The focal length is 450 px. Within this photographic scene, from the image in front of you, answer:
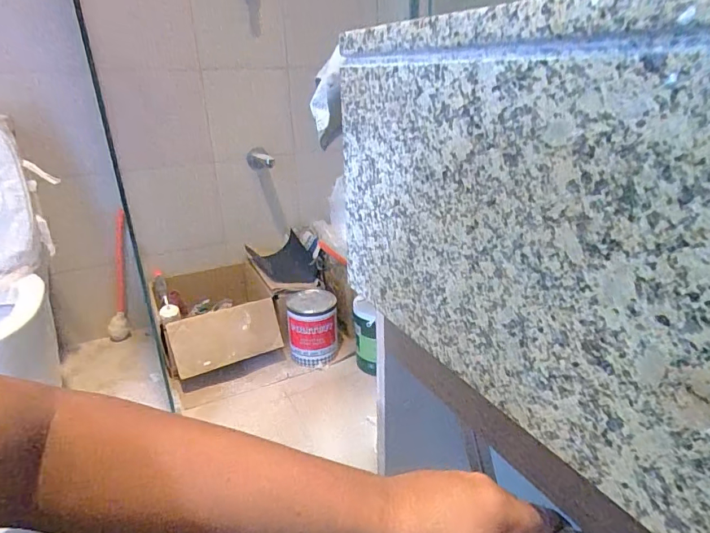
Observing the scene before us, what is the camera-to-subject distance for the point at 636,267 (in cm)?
21.0

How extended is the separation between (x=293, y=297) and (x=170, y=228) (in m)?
0.53

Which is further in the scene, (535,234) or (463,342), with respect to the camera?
(463,342)

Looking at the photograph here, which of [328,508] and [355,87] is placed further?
[355,87]

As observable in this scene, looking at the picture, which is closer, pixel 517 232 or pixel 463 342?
pixel 517 232

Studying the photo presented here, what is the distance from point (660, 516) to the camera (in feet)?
0.74

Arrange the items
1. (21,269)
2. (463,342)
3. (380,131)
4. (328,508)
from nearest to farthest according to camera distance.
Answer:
(328,508), (463,342), (380,131), (21,269)

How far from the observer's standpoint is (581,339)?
0.25 metres

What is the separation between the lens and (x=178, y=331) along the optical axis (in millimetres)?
1395

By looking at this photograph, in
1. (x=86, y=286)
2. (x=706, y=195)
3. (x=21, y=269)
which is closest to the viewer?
(x=706, y=195)

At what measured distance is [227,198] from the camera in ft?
5.81

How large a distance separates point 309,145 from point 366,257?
1263 mm

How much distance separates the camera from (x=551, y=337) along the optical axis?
264mm

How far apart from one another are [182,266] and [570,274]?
5.405 ft

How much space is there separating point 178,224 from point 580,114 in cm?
162.6

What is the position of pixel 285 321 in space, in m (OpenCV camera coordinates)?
(-0.236, 0.186, 1.508)

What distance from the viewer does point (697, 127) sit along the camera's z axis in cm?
17.6

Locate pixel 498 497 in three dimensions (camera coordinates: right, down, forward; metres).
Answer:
(0.100, 0.161, 0.311)

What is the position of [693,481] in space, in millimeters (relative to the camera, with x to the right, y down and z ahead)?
(158, 100, 208)

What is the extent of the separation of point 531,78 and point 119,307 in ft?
5.54

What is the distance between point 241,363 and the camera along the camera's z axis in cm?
150.0

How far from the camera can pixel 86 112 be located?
4.504 feet

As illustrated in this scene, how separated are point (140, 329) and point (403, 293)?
4.983 feet
